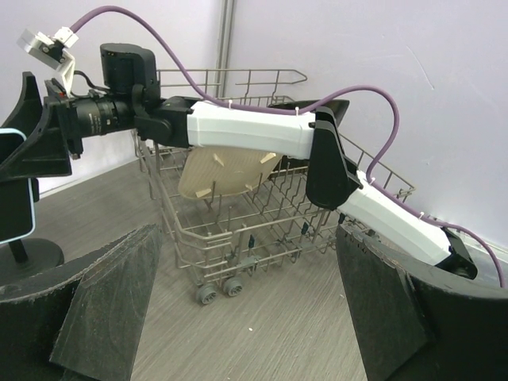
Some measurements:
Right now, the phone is 15.6 inches from the gripper tips.
